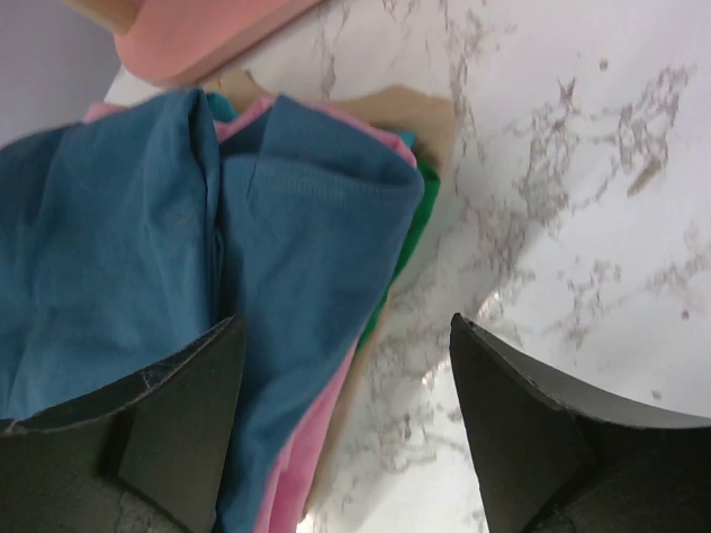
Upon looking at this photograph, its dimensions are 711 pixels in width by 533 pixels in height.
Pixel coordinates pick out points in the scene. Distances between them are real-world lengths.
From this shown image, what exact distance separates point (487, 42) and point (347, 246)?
0.536 feet

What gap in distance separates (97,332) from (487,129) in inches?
9.02

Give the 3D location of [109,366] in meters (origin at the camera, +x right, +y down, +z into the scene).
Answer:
(-0.117, 0.047, 0.206)

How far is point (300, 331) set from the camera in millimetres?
182

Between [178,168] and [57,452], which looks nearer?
[57,452]

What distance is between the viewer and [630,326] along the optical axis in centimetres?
19.9

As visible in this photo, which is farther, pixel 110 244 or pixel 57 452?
pixel 110 244

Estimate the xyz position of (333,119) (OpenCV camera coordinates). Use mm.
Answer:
(-9, -61, 181)

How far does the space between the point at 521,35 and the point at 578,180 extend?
0.089 meters

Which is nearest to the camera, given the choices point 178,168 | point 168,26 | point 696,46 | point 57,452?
point 57,452

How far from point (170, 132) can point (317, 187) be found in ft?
0.198

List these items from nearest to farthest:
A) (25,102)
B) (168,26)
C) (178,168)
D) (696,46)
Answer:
(178,168) < (696,46) < (168,26) < (25,102)

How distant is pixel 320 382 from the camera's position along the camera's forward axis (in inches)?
7.32

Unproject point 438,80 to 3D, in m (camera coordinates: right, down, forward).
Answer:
(0.049, -0.111, 0.262)

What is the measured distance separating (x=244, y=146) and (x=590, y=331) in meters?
0.182

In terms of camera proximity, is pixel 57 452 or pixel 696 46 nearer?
pixel 57 452

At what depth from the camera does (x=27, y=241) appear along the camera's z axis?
237 mm

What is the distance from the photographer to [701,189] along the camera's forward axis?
0.192m

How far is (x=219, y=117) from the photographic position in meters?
0.279

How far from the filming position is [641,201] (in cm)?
20.3

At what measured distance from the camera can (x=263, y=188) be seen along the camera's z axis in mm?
178

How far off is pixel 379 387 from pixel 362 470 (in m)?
0.050

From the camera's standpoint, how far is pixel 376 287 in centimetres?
18.0
